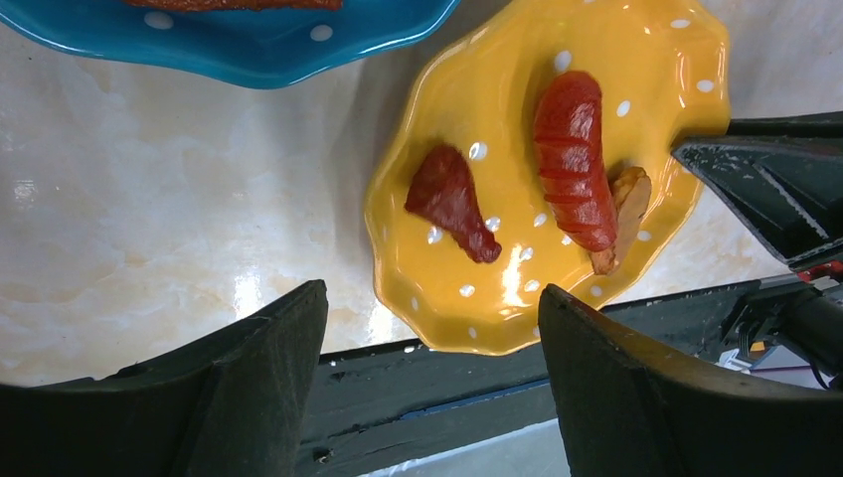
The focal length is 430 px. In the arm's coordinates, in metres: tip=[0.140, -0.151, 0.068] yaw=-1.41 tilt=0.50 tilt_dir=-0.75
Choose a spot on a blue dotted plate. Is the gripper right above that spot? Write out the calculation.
Blue dotted plate: at (264, 49)
Spot straight below the gripper: (389, 234)
Gap right in the picture ≈ -0.036 m
Gap up in the picture ≈ 0.076 m
Picture right, in the arm's axes = (cos(yaw), sin(yaw)) = (cos(-1.41), sin(-1.41)) = (0.160, -0.987)
Picture up, in the arm's axes = (-sin(yaw), cos(yaw)) = (0.987, 0.160)
Move = gap right · picture right + gap up · picture up = -0.036 · (0.160, -0.987) + 0.076 · (0.987, 0.160) = (0.069, 0.048) m
New position = tip + move = (0.140, -0.151) + (0.069, 0.048) = (0.209, -0.103) m
Distance to move = √(0.069² + 0.048²) = 0.084 m
Lined up (within 0.02 m)? 0.084 ≥ 0.02, so no
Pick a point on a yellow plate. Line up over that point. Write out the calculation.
Yellow plate: at (648, 45)
Spot straight below the gripper: (389, 234)
Gap right in the picture ≈ 0.127 m
Gap up in the picture ≈ 0.066 m
Picture right, in the arm's axes = (cos(yaw), sin(yaw)) = (cos(-1.41), sin(-1.41)) = (0.160, -0.987)
Picture up, in the arm's axes = (-sin(yaw), cos(yaw)) = (0.987, 0.160)
Move = gap right · picture right + gap up · picture up = 0.127 · (0.160, -0.987) + 0.066 · (0.987, 0.160) = (0.085, -0.115) m
New position = tip + move = (0.140, -0.151) + (0.085, -0.115) = (0.225, -0.266) m
Distance to move = √(0.085² + (-0.115)²) = 0.143 m
Already lined up (within 0.02 m)? 0.143 ≥ 0.02, so no
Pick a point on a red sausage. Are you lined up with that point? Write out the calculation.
Red sausage: at (566, 128)
Spot straight below the gripper: (389, 234)
Gap right in the picture ≈ 0.071 m
Gap up in the picture ≈ 0.041 m
Picture right, in the arm's axes = (cos(yaw), sin(yaw)) = (cos(-1.41), sin(-1.41)) = (0.160, -0.987)
Picture up, in the arm's axes = (-sin(yaw), cos(yaw)) = (0.987, 0.160)
Move = gap right · picture right + gap up · picture up = 0.071 · (0.160, -0.987) + 0.041 · (0.987, 0.160) = (0.052, -0.064) m
New position = tip + move = (0.140, -0.151) + (0.052, -0.064) = (0.192, -0.215) m
Distance to move = √(0.052² + (-0.064)²) = 0.082 m
Lined up (within 0.02 m)? 0.082 ≥ 0.02, so no
